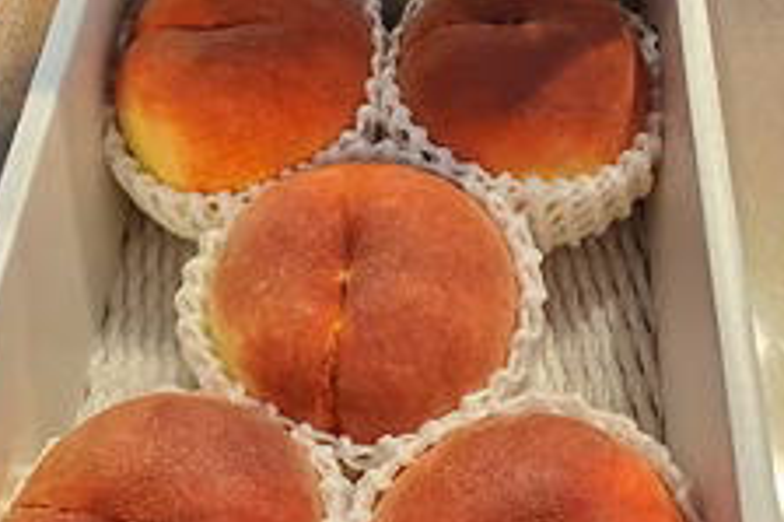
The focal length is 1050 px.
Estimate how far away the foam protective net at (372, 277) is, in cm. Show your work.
Opposite edges: (175, 315), (542, 315)
True size ~ 12.1 cm
Size in pixels = 542 - 175 = 367 px
Depth = focal length * true size / size in pixels = 1050 * 12.1 / 367 = 34.6 cm
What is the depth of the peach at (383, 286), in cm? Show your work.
Opposite edges: (211, 301), (519, 301)
True size ~ 9.7 cm
Size in pixels = 519 - 211 = 308 px
Depth = focal length * true size / size in pixels = 1050 * 9.7 / 308 = 33.1 cm
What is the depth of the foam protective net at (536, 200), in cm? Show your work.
Opposite edges: (384, 122), (660, 122)
True size ~ 10.6 cm
Size in pixels = 660 - 384 = 276 px
Depth = focal length * true size / size in pixels = 1050 * 10.6 / 276 = 40.3 cm
